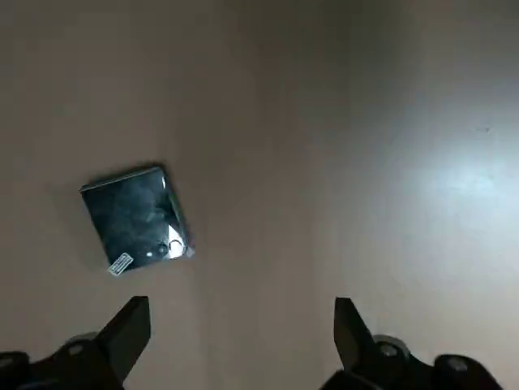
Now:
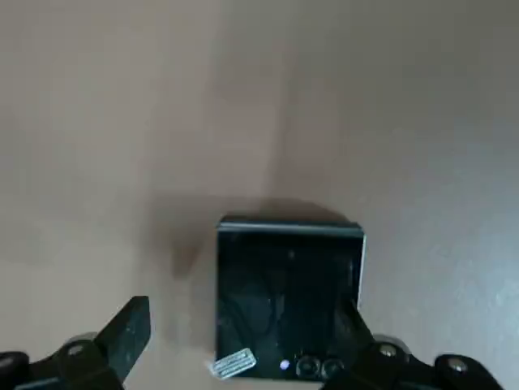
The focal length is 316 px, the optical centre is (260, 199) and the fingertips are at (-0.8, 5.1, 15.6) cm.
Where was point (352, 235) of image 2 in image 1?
[154, 171]
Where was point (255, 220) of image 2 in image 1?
[102, 180]
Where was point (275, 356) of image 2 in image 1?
[142, 250]
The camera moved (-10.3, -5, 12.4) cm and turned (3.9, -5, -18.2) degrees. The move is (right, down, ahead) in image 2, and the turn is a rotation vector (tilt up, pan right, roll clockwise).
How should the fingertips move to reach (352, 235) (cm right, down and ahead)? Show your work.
In image 1: (154, 171)
Lens distortion: small
Corrected for the turn = (154, 171) rotated by (-3.9, 5, 18.2) degrees = (194, 166)
Shift in x = 194 − 352 = -158 px
Pixels from centre = 194 − 260 = -66 px
Depth = (focal length × move right − pixels from centre × move ahead) / shift = (316 × (-10.3) − (-66) × 12.4) / (-158) = (-3254.8 − (-818.4)) / (-158) = -2436.4 / (-158) = 15.4 cm
Right of the camera = (x − centre x) × depth / focal length = (352 − 260) × 15.4 / 316 = 4.5 cm
Down from the camera = (y − centre y) × depth / focal length = (235 − 199) × 15.4 / 316 = 1.8 cm
From the fingertips = (right, down, depth) − fingertips = (4.5, 1.8, 15.4) − (-0.8, 5.1, 15.6) = (5.3, -3.3, -0.2) cm
Is that point where the fingertips would close? no
